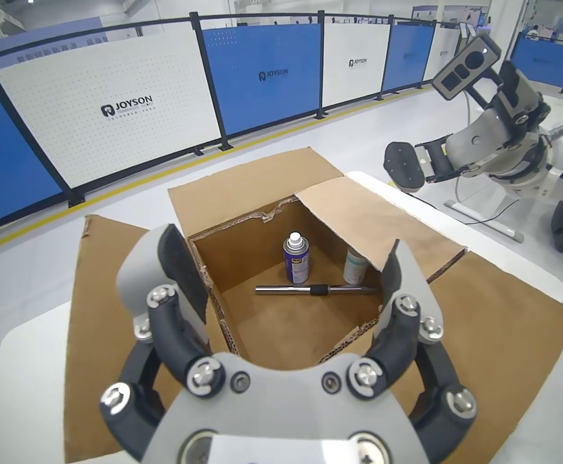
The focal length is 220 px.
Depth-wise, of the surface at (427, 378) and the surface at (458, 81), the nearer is the surface at (427, 378).
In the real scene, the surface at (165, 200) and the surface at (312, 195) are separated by 69.6 inches, point to point.
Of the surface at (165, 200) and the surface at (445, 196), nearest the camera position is the surface at (445, 196).
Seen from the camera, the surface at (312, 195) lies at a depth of 14.5 inches.
